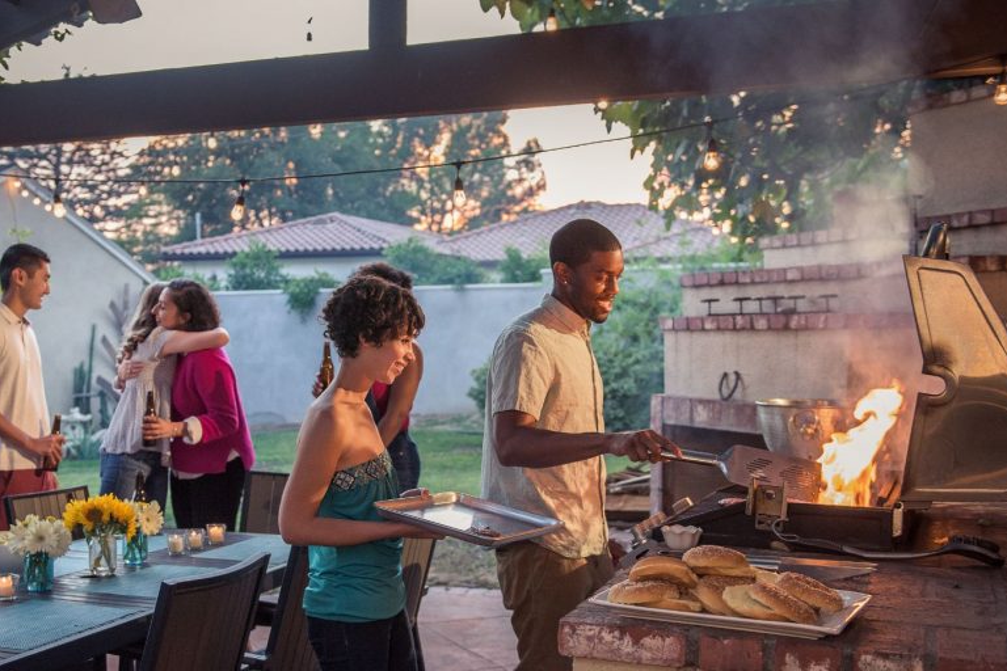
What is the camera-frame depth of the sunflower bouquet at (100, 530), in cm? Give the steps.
Edges: (100, 494), (100, 576)
Physical size across the view ≈ 25.8 cm
Size in the image = 576 − 494 = 82 px
Focal length ≈ 1160 px
Distance from the camera = focal length × physical size ÷ size in the image = 1160 × 25.8 ÷ 82 = 365.0 cm
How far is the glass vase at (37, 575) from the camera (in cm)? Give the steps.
Edges: (39, 551), (39, 593)
Physical size across the view ≈ 12.5 cm
Size in the image = 593 − 551 = 42 px
Distance from the camera = focal length × physical size ÷ size in the image = 1160 × 12.5 ÷ 42 = 345.2 cm
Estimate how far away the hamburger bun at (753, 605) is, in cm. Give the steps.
Edges: (729, 607), (787, 617)
Physical size across the view ≈ 10.0 cm
Size in the image = √((787 − 729)² + (617 − 607)²) = 59 px
Distance from the camera = focal length × physical size ÷ size in the image = 1160 × 10.0 ÷ 59 = 196.6 cm
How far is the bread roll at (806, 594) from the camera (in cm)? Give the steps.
Edges: (780, 572), (839, 611)
Physical size across the view ≈ 12.1 cm
Size in the image = √((839 − 780)² + (611 − 572)²) = 71 px
Distance from the camera = focal length × physical size ÷ size in the image = 1160 × 12.1 ÷ 71 = 197.7 cm
